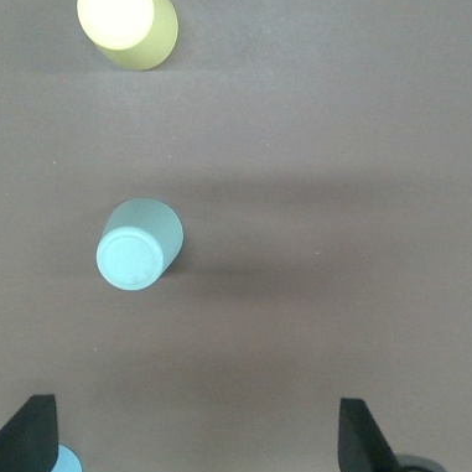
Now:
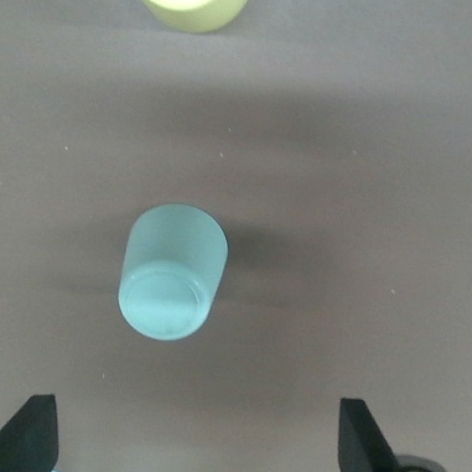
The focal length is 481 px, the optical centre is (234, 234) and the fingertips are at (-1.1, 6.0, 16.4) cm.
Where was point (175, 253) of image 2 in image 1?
[136, 222]
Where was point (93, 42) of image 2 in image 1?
[69, 83]
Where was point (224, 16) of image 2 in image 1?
[158, 55]
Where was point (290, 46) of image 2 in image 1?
[210, 73]
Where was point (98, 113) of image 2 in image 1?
[76, 134]
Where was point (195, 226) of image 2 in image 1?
[153, 209]
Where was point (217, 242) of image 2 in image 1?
[172, 221]
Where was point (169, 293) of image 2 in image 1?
[133, 251]
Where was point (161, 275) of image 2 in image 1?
[126, 237]
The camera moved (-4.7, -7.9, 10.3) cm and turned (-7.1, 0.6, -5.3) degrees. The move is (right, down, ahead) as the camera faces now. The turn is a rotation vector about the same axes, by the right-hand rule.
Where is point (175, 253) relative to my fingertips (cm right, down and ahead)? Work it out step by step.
Match in image 1: (136, 222)
Lens distortion: small
Without the rotation = (136, 222) rotated by (7.1, -0.6, 5.3) degrees = (134, 152)
Shift in y = 152 - 253 = -101 px
Pixels from centre = 152 - 234 = -82 px
Depth = (focal length · move down - pixels from centre · move ahead) / shift = (481 · (-7.9) - (-82) · 10.3) / (-101) = (-3799.9 - (-844.6)) / (-101) = -2955.3 / (-101) = 29.3 cm
Right of the camera = (x - centre x) · depth / focal length = (175 - 234) · 29.3 / 481 = -3.6 cm
Down from the camera = (y - centre y) · depth / focal length = (253 - 234) · 29.3 / 481 = 1.2 cm
From the fingertips = (right, down, depth) - fingertips = (-3.6, 1.2, 29.3) - (-1.1, 6.0, 16.4) = (-2.5, -4.8, 12.9) cm
Would closing now pinch that exact spot? no
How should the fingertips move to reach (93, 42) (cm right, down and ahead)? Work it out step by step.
Match in image 1: (69, 83)
Lens distortion: small
Without the rotation = (69, 83) rotated by (7.1, -0.6, 5.3) degrees = (73, -2)
Shift in y = -2 - 42 = -44 px
Pixels from centre = -2 - 234 = -236 px
Depth = (focal length · move down - pixels from centre · move ahead) / shift = (481 · (-7.9) - (-236) · 10.3) / (-44) = (-3799.9 - (-2430.8)) / (-44) = -1369.1 / (-44) = 31.1 cm
Right of the camera = (x - centre x) · depth / focal length = (93 - 234) · 31.1 / 481 = -9.1 cm
Down from the camera = (y - centre y) · depth / focal length = (42 - 234) · 31.1 / 481 = -12.4 cm
From the fingertips = (right, down, depth) - fingertips = (-9.1, -12.4, 31.1) - (-1.1, 6.0, 16.4) = (-8.0, -18.4, 14.7) cm
Would closing now pinch that exact spot? no
